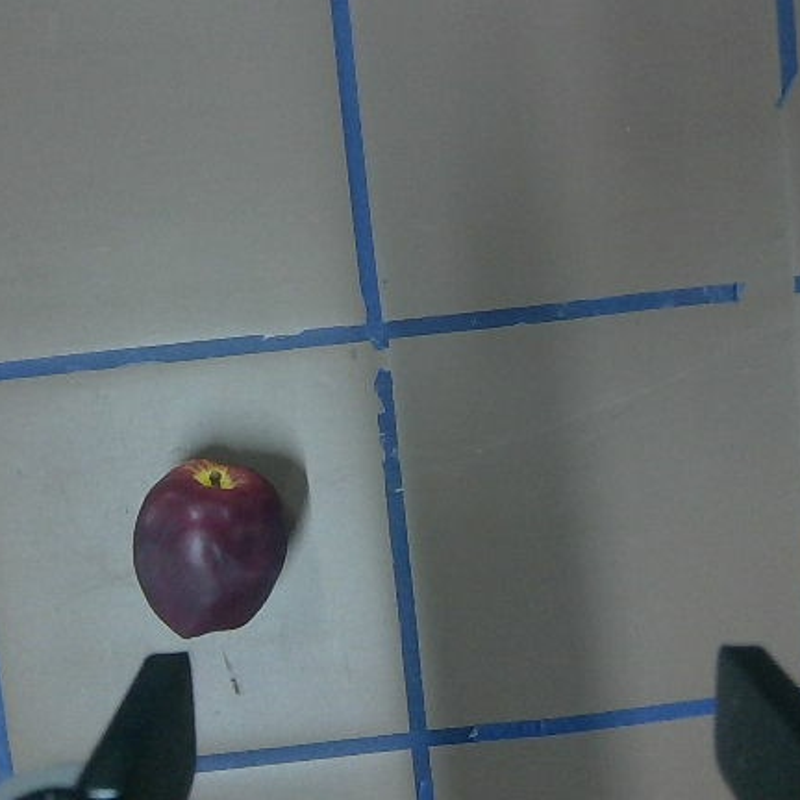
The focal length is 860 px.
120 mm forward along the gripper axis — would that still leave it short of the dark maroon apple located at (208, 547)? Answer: yep
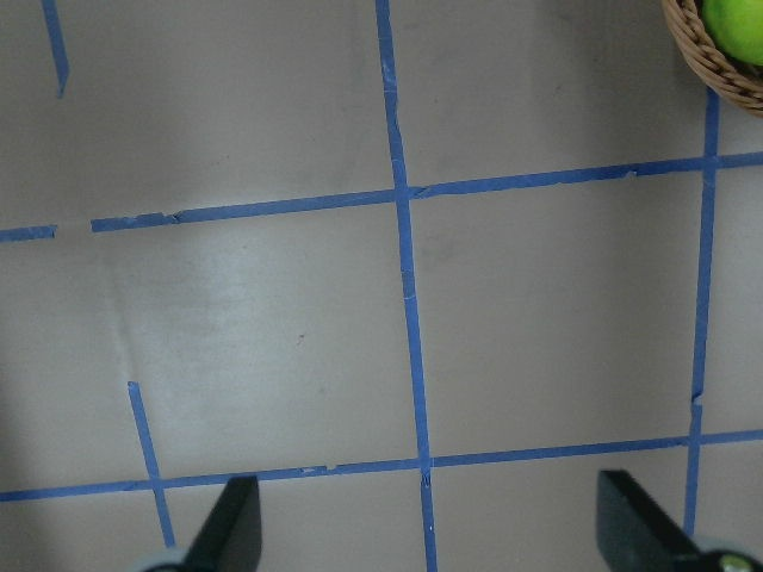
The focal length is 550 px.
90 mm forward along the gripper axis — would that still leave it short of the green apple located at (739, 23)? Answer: yep
